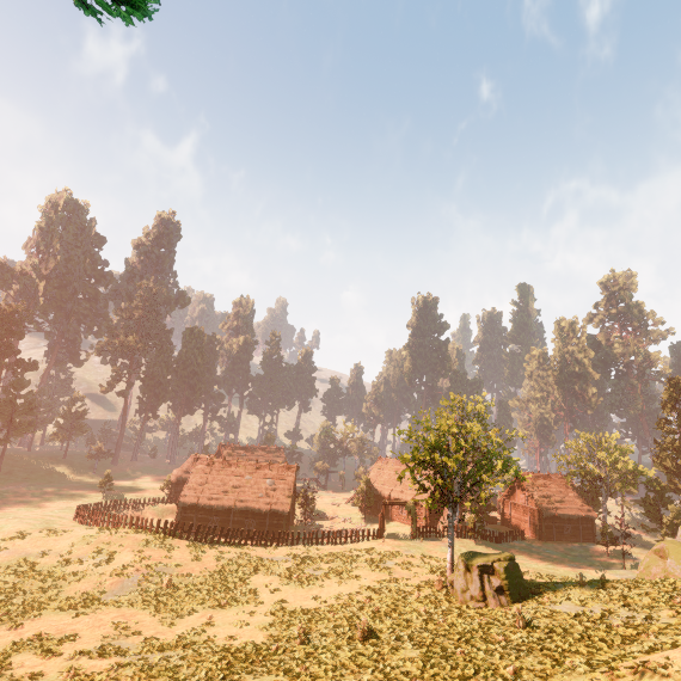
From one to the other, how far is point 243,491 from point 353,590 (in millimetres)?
23187

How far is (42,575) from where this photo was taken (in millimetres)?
23176

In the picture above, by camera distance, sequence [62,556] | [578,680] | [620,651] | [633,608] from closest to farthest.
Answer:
[578,680], [620,651], [633,608], [62,556]

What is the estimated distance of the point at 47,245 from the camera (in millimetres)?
80332

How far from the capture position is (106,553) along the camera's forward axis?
26.2 metres

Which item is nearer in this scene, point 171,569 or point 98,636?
point 98,636

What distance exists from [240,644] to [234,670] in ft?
10.8

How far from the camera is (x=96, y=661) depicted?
1500 cm

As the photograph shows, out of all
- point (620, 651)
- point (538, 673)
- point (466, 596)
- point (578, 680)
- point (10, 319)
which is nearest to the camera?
point (578, 680)

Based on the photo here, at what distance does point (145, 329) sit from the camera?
7909 centimetres

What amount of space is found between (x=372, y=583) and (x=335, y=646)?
1061 cm

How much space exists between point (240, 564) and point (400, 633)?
642 inches

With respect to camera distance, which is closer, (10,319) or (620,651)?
(620,651)

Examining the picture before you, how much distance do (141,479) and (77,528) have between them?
36.9 metres

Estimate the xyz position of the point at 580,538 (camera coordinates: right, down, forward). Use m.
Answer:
(31.09, 25.76, 49.24)

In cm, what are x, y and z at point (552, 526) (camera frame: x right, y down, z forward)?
(2727, 2398, 4881)

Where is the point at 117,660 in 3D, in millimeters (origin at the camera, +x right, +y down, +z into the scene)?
(-8809, 12677, 15184)

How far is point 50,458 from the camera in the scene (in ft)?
216

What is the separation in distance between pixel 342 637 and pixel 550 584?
42.9 ft

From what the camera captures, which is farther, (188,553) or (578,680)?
(188,553)

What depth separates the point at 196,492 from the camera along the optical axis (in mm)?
43561

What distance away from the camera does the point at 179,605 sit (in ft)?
72.2

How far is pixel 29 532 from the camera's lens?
28.5 metres
